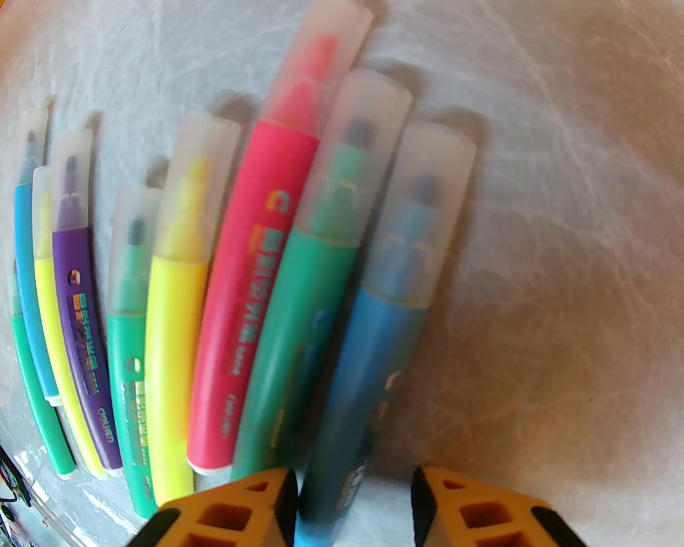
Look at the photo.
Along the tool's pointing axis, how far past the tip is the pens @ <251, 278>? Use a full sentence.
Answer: Depth-wise, along the approach, the pens @ <251, 278> lies in front of the fingers by 13mm.
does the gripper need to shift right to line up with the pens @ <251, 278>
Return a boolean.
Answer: False
